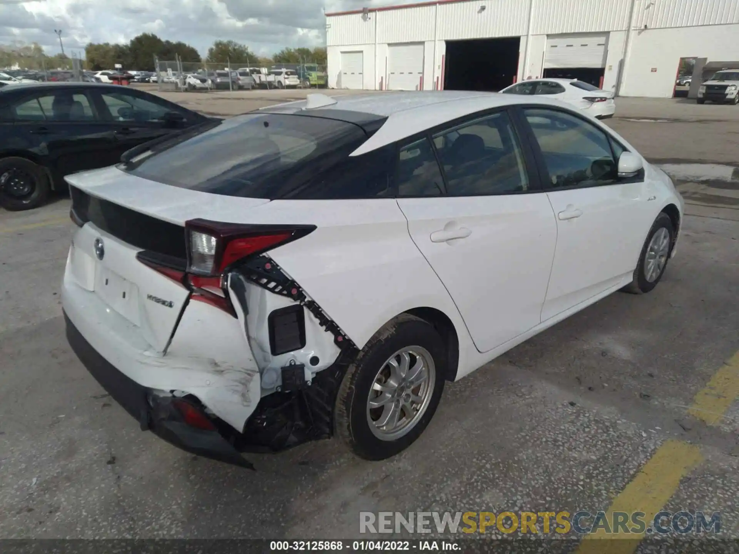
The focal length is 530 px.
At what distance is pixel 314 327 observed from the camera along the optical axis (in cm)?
203

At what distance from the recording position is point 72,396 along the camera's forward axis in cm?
306

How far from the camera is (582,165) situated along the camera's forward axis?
337 centimetres

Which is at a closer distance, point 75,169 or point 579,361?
point 579,361

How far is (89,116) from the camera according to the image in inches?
284

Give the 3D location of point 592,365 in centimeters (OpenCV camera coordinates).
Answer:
(142, 56, 338)

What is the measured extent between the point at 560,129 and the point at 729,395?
1.86 meters

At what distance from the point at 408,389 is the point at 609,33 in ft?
119

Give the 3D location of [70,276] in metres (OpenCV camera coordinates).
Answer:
(-1.53, 0.00, 2.72)

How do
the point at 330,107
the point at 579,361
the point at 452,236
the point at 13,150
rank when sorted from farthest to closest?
the point at 13,150 → the point at 579,361 → the point at 330,107 → the point at 452,236

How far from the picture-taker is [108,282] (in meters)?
2.36

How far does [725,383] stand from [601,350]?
27.9 inches

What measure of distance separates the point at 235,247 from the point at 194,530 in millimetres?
1211

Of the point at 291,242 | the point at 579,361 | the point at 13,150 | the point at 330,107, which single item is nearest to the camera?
the point at 291,242

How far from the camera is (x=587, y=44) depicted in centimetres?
3319

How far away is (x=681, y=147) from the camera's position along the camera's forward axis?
41.8 feet

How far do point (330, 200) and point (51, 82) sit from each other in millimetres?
6782

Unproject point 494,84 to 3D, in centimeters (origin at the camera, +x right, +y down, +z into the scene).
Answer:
(1049, -1623, 4478)

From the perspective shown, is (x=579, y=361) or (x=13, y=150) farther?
(x=13, y=150)

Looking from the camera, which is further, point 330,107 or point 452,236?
point 330,107

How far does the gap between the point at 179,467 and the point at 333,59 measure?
48.9 metres

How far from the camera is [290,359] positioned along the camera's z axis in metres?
2.02

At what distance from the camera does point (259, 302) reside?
1.92 m
